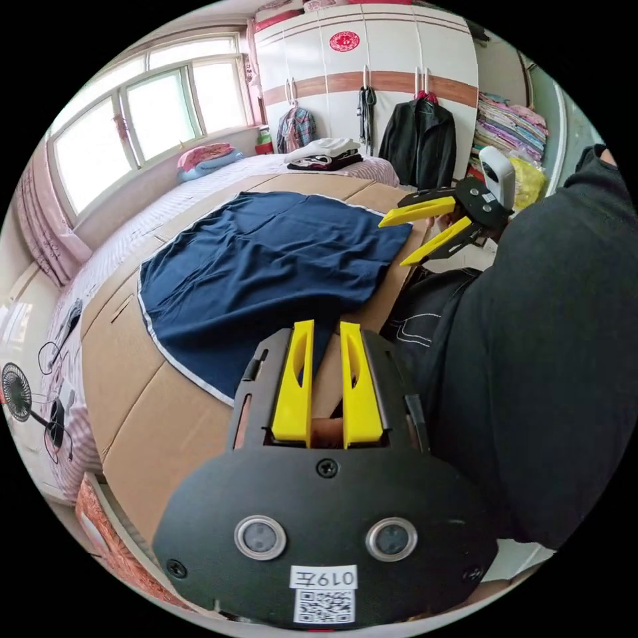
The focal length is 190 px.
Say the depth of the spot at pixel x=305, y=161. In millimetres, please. around 840 millimetres
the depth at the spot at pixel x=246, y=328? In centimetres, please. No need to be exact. around 28 centimetres
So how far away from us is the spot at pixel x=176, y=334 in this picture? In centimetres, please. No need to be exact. around 28 centimetres
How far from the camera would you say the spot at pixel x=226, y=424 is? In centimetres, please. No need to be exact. around 21 centimetres
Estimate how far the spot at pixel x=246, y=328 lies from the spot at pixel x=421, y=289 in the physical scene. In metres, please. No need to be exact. around 0.31 metres
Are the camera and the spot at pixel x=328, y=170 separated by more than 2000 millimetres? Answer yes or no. no
